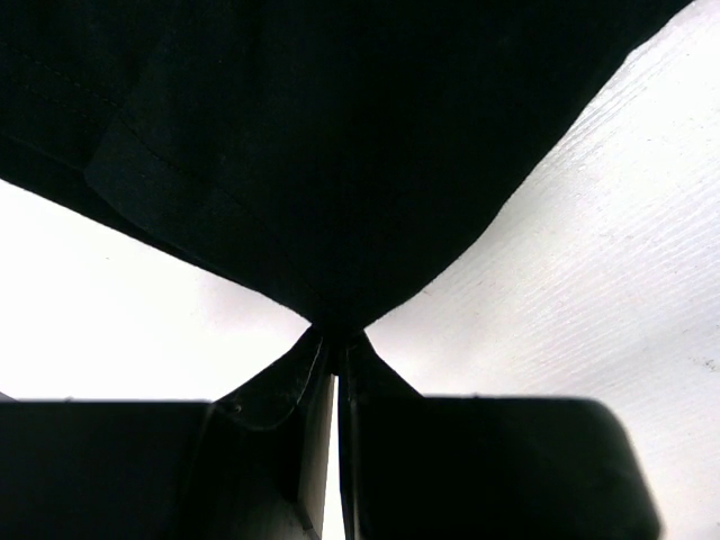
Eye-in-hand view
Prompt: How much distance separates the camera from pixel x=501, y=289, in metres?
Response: Roughly 0.157 metres from the viewpoint.

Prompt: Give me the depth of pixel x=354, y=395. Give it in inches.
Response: Its depth is about 3.2 inches.

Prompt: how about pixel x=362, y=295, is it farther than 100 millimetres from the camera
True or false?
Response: True

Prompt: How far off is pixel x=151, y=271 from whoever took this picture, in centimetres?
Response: Approximately 17.7 centimetres.

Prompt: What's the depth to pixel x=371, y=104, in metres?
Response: That's 0.124 metres.

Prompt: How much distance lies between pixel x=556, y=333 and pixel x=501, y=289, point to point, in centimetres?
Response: Estimated: 3.0 centimetres.

